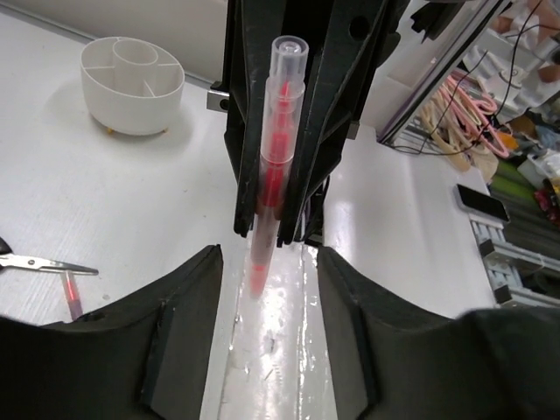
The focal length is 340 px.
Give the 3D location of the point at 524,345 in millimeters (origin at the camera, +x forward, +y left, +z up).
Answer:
(32, -23, -12)

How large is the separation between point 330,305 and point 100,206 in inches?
17.91

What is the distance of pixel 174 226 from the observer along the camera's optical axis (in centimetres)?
49.9

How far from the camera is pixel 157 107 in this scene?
1.699 feet

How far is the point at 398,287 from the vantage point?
588 millimetres

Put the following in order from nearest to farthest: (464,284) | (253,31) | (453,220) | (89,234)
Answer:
1. (253,31)
2. (89,234)
3. (464,284)
4. (453,220)

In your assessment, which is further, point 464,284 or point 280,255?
point 464,284

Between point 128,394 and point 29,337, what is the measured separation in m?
0.031

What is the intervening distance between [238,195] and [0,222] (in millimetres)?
445

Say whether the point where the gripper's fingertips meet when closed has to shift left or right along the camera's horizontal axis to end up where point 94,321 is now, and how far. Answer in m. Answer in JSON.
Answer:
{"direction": "left", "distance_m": 0.032}

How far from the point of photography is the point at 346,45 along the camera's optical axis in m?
0.120

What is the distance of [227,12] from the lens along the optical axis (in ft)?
0.523

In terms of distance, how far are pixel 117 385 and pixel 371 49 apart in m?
0.148

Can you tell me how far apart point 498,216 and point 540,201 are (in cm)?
232.2

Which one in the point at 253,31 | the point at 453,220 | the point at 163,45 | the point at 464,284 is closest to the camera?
the point at 253,31

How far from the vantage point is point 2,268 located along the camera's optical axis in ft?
1.254

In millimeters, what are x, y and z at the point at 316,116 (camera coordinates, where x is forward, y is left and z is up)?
(117, -12, 34)

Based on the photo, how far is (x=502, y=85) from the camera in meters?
1.245

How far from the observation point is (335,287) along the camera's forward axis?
0.097 meters

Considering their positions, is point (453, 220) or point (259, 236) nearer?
point (259, 236)

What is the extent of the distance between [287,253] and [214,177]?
7.03 inches

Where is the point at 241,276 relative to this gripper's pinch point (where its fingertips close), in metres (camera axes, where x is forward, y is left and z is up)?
(0.343, 0.053, -0.071)

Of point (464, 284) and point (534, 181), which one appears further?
point (534, 181)

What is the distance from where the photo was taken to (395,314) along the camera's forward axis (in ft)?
0.244

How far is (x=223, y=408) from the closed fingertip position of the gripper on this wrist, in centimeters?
31.9

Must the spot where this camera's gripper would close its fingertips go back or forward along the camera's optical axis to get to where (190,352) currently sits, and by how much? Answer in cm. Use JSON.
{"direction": "back", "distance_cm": 4.9}

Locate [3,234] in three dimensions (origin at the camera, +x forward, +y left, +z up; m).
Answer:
(0.406, 0.334, -0.024)
